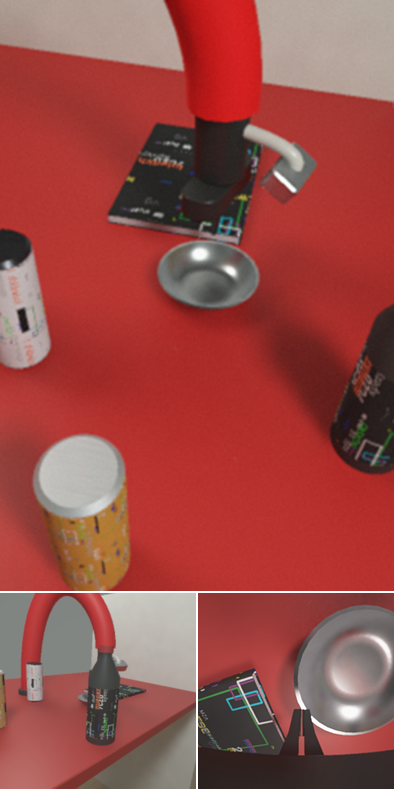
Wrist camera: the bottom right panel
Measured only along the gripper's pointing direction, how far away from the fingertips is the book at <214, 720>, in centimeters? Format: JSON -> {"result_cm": 2.5}
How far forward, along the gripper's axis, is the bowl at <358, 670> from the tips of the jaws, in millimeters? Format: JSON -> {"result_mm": 36}
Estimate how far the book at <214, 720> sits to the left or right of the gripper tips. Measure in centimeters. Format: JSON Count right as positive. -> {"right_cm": -9.1}
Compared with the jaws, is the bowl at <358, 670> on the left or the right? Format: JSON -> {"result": "right"}
